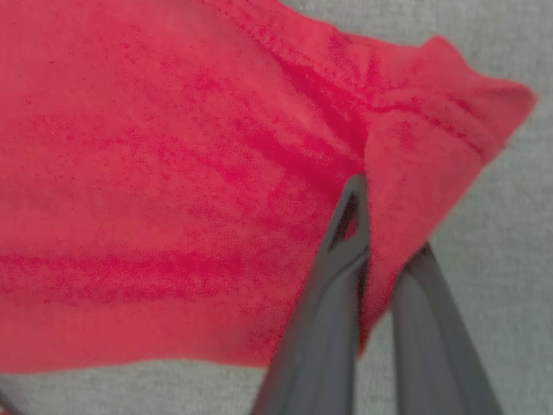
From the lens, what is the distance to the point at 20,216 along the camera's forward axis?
0.16 meters

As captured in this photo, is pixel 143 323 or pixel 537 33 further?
pixel 143 323

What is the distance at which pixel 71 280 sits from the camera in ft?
0.53

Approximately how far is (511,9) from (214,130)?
0.361ft

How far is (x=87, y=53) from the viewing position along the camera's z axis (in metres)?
0.15

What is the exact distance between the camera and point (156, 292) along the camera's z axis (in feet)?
0.51

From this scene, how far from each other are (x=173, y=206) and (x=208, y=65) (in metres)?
0.05

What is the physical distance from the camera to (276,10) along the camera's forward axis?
5.40 inches

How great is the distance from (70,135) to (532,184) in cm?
15.8

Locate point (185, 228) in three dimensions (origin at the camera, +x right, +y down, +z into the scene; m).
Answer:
(-0.030, 0.007, 0.151)

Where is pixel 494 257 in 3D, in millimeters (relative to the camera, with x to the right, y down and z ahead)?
(74, 18, 134)

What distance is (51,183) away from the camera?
0.16m

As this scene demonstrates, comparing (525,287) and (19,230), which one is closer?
(525,287)

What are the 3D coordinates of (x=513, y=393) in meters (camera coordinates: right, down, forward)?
(0.082, 0.066, 0.139)

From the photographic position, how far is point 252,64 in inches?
5.45

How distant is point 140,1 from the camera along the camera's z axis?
145 mm

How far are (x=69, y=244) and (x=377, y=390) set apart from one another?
0.380 ft

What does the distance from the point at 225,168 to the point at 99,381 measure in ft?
0.28

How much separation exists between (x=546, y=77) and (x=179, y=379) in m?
0.16

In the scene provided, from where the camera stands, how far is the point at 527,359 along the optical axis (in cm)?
13.7
